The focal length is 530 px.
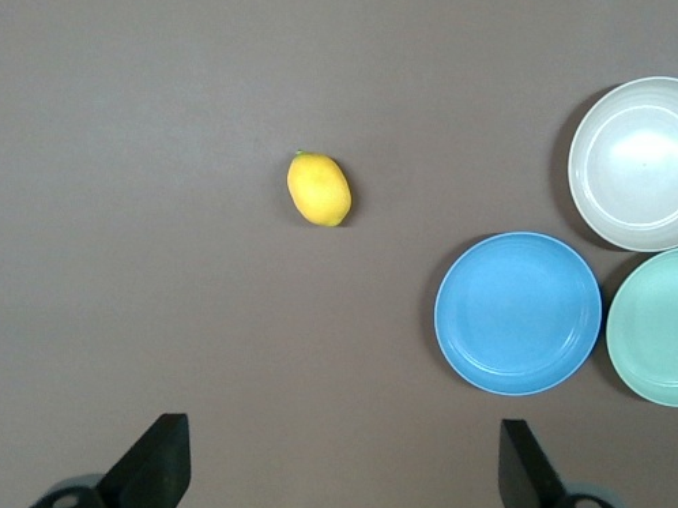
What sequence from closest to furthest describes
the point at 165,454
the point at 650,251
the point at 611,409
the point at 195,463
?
1. the point at 165,454
2. the point at 650,251
3. the point at 611,409
4. the point at 195,463

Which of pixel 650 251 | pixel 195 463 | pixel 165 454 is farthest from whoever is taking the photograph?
pixel 195 463

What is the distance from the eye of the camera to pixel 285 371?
66.4 cm

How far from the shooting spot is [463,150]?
24.02 inches

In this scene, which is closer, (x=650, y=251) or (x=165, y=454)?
(x=165, y=454)

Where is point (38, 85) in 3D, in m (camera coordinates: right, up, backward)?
(-0.348, 0.197, -0.634)

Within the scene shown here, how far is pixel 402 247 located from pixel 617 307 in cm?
26.8

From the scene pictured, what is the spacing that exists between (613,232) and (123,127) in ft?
1.93

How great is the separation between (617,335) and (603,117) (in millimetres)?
260

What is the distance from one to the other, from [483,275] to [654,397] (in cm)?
25.8

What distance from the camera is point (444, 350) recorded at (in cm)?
62.5

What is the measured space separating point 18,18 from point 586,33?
0.65 metres

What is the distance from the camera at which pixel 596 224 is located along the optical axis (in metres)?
0.59

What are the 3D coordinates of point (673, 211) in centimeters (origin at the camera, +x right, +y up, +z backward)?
(39.8, 5.0, -59.5)

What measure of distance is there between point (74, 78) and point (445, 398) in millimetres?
586

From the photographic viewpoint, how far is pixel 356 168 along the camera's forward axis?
0.62 meters

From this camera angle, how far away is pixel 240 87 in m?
0.62

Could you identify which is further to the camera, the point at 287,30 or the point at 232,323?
the point at 232,323

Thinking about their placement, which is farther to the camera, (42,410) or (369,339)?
(42,410)

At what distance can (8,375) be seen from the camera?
0.69m

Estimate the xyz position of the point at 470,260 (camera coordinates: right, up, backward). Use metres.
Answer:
(0.156, -0.008, -0.616)

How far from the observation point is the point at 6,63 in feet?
2.08

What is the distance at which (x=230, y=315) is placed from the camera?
65.9cm
